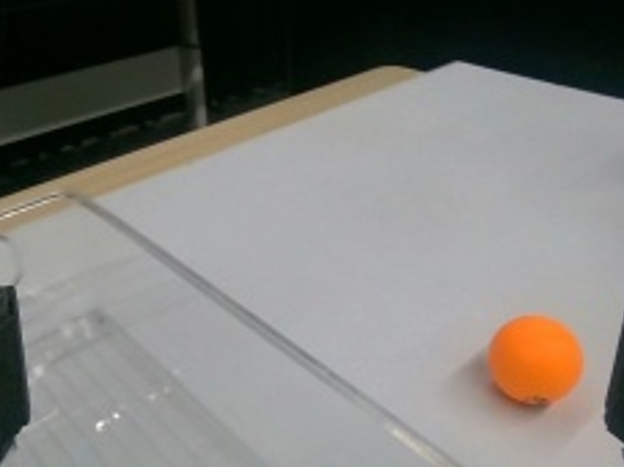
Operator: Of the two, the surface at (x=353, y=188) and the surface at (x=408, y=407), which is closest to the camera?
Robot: The surface at (x=408, y=407).
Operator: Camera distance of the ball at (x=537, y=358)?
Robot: Approximately 26.5 cm.
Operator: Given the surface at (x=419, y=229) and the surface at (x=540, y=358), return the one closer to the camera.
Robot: The surface at (x=540, y=358).
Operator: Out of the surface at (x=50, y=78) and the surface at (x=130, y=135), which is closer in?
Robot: The surface at (x=50, y=78).
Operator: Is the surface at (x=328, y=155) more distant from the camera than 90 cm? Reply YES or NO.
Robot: NO.
